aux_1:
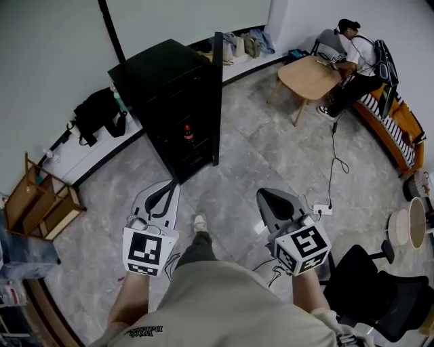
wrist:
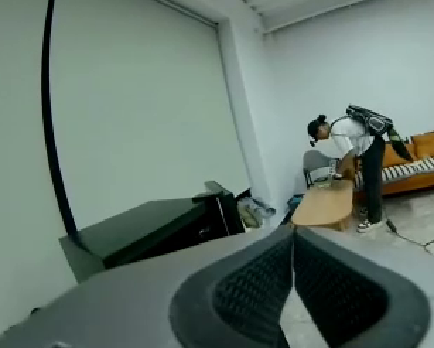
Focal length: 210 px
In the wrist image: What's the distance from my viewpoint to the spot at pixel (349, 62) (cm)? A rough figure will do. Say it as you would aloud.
two hundred twenty-six centimetres
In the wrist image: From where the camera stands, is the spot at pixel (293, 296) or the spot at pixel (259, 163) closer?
the spot at pixel (293, 296)
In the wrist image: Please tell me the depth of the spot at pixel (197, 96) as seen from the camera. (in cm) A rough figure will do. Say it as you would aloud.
two hundred one centimetres
